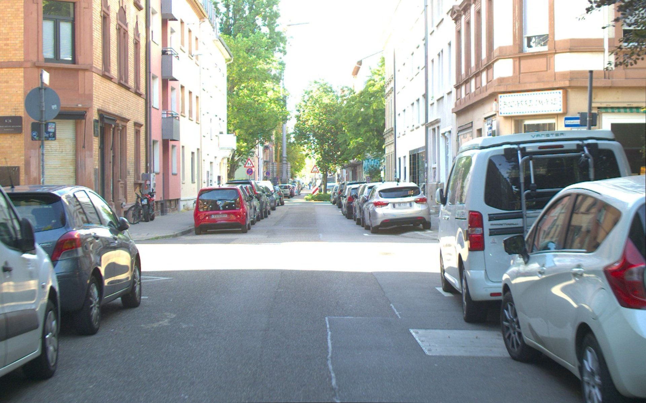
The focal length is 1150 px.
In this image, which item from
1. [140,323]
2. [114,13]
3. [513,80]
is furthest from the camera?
[114,13]

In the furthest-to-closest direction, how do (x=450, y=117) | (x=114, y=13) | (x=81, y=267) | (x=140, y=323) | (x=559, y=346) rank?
(x=450, y=117), (x=114, y=13), (x=140, y=323), (x=81, y=267), (x=559, y=346)

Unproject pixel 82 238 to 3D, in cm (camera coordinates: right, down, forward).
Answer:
(-232, 40, 1122)

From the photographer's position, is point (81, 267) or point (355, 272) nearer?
point (81, 267)

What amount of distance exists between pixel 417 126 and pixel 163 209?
85.6 ft

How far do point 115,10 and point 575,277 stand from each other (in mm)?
30408

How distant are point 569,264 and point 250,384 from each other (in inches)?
96.4

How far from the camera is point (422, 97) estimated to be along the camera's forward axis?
62.3m

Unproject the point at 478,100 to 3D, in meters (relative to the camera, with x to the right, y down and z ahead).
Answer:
(5.32, -3.24, 38.94)

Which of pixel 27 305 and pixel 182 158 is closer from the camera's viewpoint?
pixel 27 305

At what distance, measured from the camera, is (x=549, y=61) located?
3193cm

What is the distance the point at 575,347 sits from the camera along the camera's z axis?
758cm

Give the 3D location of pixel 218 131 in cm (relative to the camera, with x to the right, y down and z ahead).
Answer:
(-645, -418, 7285)

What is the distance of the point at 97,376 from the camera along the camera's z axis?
8948mm

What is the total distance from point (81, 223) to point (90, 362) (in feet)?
6.47

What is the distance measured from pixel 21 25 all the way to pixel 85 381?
84.0 feet

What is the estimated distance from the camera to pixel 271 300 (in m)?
14.4

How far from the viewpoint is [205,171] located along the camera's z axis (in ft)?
210

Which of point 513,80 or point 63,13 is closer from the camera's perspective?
point 513,80

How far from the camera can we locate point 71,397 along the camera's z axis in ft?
26.6

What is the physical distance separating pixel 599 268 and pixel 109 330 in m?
6.06

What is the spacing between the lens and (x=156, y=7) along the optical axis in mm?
45739

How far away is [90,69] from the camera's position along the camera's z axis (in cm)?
3370
